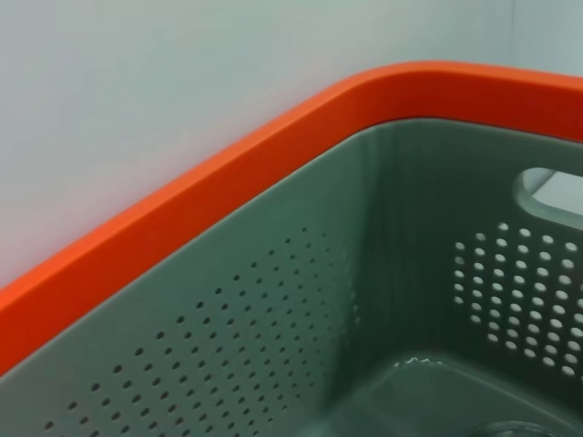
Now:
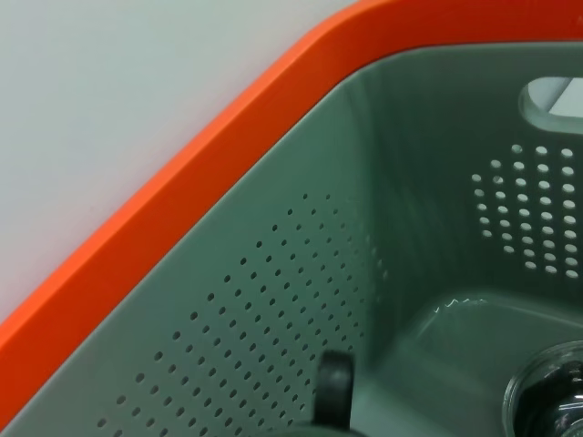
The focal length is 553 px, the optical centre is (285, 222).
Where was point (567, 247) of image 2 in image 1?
[530, 326]
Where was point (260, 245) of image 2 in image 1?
[254, 265]
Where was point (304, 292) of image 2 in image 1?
[283, 320]
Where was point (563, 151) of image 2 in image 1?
[544, 237]
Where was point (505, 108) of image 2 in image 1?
[499, 188]
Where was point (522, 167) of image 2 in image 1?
[504, 244]
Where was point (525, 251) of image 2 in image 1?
[490, 324]
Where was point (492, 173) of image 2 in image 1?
[475, 244]
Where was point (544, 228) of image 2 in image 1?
[512, 305]
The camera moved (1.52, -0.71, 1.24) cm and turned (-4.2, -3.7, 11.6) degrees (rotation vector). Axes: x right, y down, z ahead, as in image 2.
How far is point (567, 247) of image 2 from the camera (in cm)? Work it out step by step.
Same point in image 1: (530, 326)
Lens distortion: small
Corrected for the turn = (530, 326) rotated by (4.2, 3.7, -11.6) degrees = (584, 231)
Parallax in x = 584 - 567 = 17 px
Pixels from centre = 584 - 285 = 299 px
Depth = (focal length × move right - pixels from centre × move ahead) / parallax = (553 × 1.52 - 299 × 1.24) / 17 = (840.56 - 370.76) / 17 = 469.8 / 17 = 27.6 cm
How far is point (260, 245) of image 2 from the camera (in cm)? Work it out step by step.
Same point in image 1: (254, 265)
Lens distortion: small
Corrected for the turn = (254, 265) rotated by (4.2, 3.7, -11.6) degrees = (295, 226)
Parallax in x = 295 - 260 = 35 px
Pixels from centre = 295 - 285 = 10 px
Depth = (focal length × move right - pixels from centre × move ahead) / parallax = (553 × 1.52 - 10 × 1.24) / 35 = (840.56 - 12.4) / 35 = 828.16 / 35 = 23.7 cm
